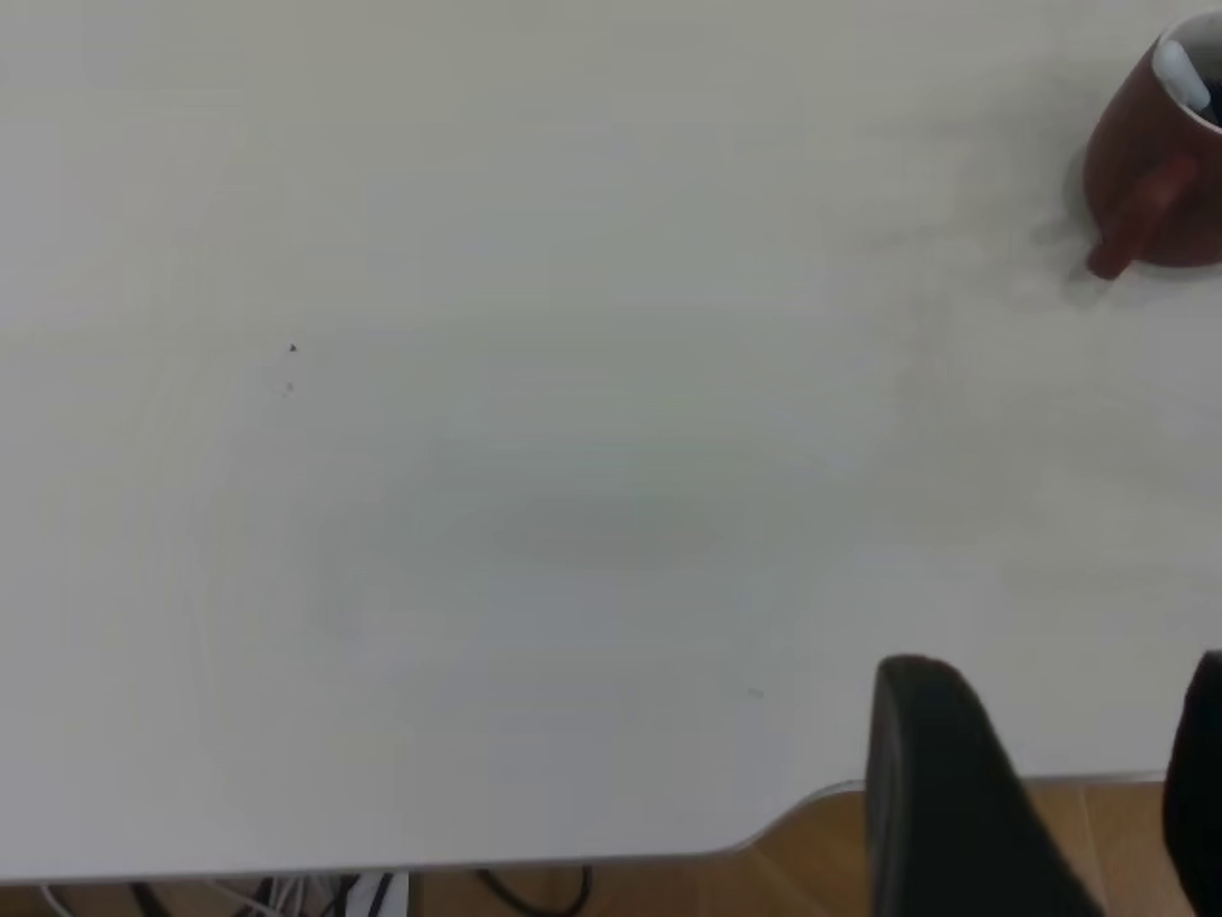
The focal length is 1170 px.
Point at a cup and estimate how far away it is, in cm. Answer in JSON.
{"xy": [1154, 172], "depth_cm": 51.2}
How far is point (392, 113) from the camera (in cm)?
61.0
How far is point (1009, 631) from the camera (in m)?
0.493
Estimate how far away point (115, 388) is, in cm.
54.1
